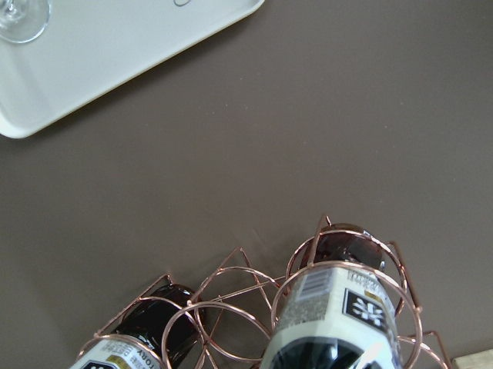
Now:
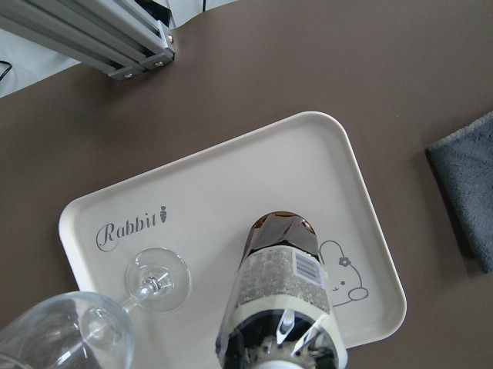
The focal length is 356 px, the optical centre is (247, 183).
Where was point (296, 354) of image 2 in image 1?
out of view
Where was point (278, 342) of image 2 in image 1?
out of view
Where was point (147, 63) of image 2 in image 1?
out of view
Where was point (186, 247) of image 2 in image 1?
out of view
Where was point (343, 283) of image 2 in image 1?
out of view
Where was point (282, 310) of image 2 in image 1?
out of view
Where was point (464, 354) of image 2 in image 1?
[345, 22]
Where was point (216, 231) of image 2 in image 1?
out of view
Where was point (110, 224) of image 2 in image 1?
out of view
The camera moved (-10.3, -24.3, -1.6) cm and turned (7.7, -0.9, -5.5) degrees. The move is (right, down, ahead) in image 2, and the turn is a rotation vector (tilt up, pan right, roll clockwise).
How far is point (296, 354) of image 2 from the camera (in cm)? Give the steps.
Match in image 1: out of view, so can't triangulate
Estimated depth ≈ 14.7 cm
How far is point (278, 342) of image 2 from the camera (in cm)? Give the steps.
Match in image 1: out of view, so can't triangulate
Estimated depth ≈ 14.9 cm
